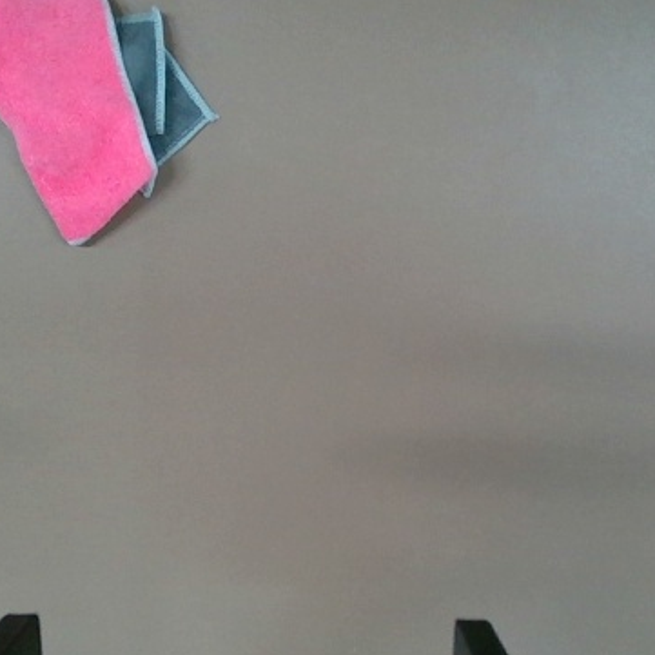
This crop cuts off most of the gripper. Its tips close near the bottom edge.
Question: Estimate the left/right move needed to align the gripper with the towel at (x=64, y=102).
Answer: I'd say 15.3 centimeters to the left.

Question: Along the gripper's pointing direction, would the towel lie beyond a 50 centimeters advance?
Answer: nope

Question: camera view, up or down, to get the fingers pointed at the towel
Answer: The gripper should go up.

